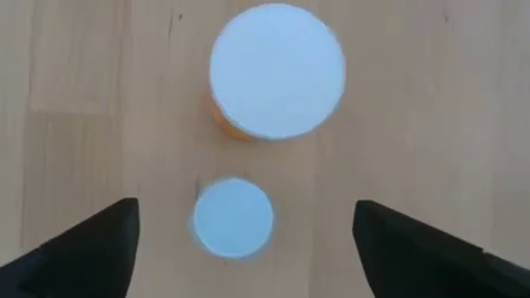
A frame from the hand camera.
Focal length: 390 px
I can touch the smooth pale cap seen at (277, 61) with my fingertips by moving 11 mm to the right, 39 mm up and 33 mm forward.
